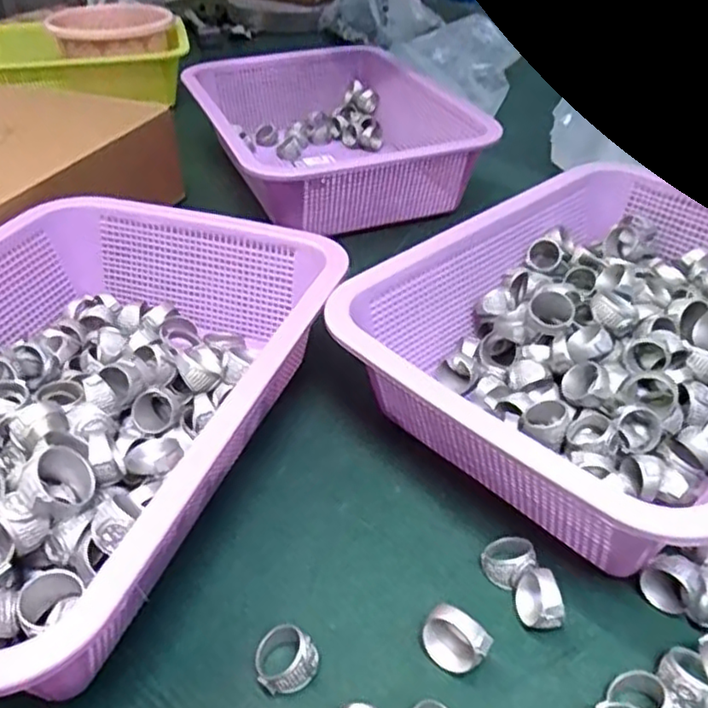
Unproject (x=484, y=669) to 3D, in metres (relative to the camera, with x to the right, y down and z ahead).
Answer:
(0.056, 0.135, 0.292)

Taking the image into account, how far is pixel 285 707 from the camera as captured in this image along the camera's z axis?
280 millimetres

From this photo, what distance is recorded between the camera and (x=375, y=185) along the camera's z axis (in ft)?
1.847

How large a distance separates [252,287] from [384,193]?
0.173 metres

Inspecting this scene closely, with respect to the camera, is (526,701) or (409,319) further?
(409,319)

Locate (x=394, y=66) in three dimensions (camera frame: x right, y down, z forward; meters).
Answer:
(0.044, -0.312, 0.740)

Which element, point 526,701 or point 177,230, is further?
point 177,230

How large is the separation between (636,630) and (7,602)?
268 millimetres

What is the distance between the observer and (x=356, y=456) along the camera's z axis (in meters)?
0.392

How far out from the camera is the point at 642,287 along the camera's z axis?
41.7 centimetres

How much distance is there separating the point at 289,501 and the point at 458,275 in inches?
7.04

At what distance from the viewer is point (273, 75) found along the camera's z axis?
2.496 feet

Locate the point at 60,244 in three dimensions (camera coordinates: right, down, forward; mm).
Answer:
(-201, -75, 468)

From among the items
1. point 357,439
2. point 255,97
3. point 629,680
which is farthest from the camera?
point 255,97

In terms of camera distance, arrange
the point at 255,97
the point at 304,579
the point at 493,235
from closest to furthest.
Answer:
1. the point at 304,579
2. the point at 493,235
3. the point at 255,97

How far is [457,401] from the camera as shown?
370 mm

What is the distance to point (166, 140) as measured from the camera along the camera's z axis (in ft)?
2.038

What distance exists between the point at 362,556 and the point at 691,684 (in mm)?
150

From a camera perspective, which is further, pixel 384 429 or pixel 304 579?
pixel 384 429

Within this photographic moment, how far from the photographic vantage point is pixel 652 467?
34.7cm

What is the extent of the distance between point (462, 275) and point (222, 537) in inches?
8.63

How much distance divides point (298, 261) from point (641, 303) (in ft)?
0.699

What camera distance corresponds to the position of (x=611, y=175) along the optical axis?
498 millimetres
